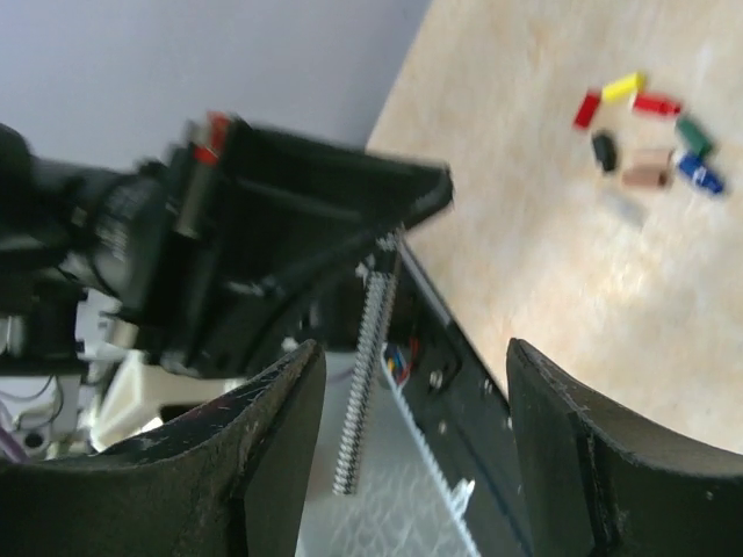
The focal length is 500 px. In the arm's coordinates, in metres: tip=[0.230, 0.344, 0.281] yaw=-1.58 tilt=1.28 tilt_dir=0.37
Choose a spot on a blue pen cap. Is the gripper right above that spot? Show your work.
Blue pen cap: pixel (705, 179)
Where the gripper would land: (741, 376)
Offset right in the image ≈ 0.001 m
Offset up in the image ≈ 0.128 m
Image right, in the arm's axes = (cos(yaw), sin(yaw)) = (cos(-1.58), sin(-1.58)) = (-0.009, -1.000)
Image up, in the arm's axes = (-sin(yaw), cos(yaw)) = (1.000, -0.009)
Move = offset right · image right + offset up · image up = 0.001 · (-0.009, -1.000) + 0.128 · (1.000, -0.009) = (0.128, -0.002) m
New position = tip + move = (0.230, 0.344) + (0.128, -0.002) = (0.358, 0.342) m
Length of the move = √(0.128² + (-0.002)²) = 0.128 m
Lined up (within 0.02 m)? 0.128 ≥ 0.02, so no
